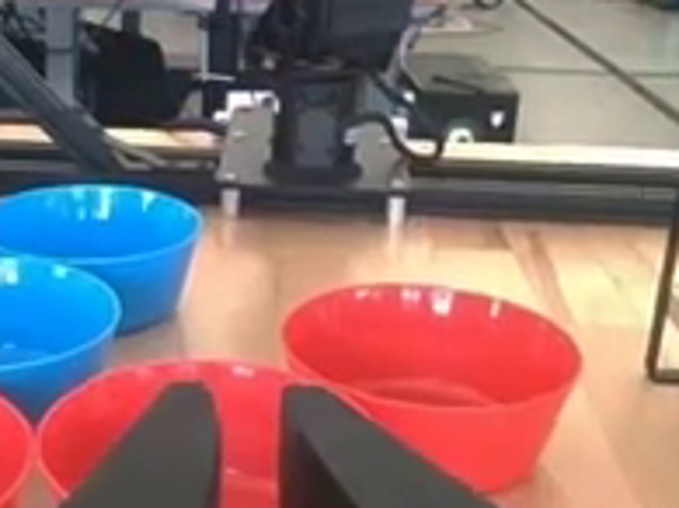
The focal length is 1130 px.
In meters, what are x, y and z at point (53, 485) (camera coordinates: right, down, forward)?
(-0.103, 0.084, 0.395)

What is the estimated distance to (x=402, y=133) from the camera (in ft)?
2.52

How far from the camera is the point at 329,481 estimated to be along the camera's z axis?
8.6 centimetres

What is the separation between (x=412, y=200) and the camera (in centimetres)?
76.4

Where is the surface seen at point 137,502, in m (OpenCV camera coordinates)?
(-0.014, 0.017, 0.076)

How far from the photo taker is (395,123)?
0.78 m

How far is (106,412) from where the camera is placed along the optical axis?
0.44m

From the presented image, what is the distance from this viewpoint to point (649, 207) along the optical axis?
772mm

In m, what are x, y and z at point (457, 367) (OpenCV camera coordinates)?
(0.053, 0.054, 0.554)

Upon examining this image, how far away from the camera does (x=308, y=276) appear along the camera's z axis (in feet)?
2.12

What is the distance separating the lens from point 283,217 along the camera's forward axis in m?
0.74

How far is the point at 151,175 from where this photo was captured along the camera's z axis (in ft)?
2.49
